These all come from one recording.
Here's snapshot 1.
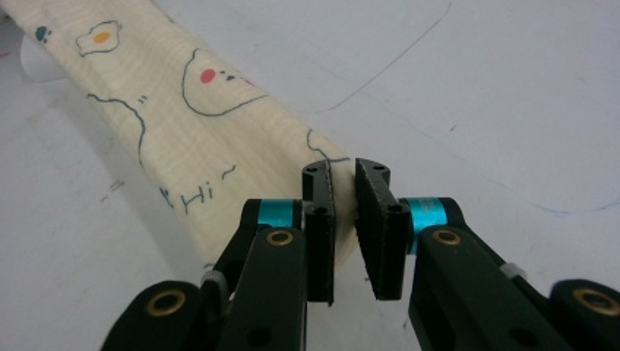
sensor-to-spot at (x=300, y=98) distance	18.9 centimeters
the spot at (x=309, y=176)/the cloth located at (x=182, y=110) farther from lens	The cloth located at (x=182, y=110)
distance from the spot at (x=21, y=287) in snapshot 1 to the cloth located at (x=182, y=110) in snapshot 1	11.8 centimeters
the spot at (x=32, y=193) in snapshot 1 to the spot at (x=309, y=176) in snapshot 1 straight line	18.5 centimeters
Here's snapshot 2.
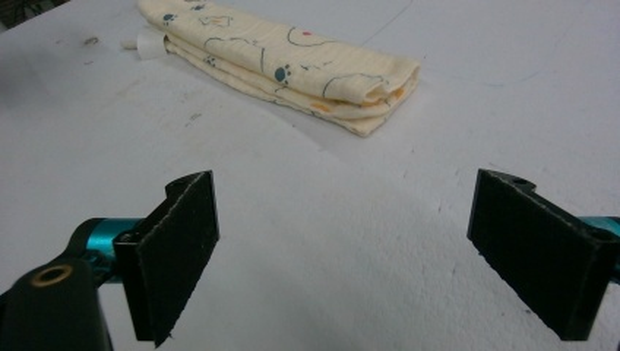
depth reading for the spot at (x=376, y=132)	20.7 centimeters
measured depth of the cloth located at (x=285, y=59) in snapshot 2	22.9 centimeters
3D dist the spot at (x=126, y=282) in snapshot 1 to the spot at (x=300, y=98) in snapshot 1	13.3 centimeters
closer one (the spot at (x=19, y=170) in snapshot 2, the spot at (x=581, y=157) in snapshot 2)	The spot at (x=581, y=157) in snapshot 2
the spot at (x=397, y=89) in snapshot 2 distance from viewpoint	21.0 centimeters
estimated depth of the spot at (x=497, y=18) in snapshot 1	19.8 centimeters
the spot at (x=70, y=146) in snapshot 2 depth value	25.2 centimeters
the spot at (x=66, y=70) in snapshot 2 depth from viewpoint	33.7 centimeters
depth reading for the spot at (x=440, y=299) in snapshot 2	13.9 centimeters
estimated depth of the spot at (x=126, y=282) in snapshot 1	15.0 centimeters
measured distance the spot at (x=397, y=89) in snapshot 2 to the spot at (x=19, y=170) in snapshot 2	29.0 centimeters
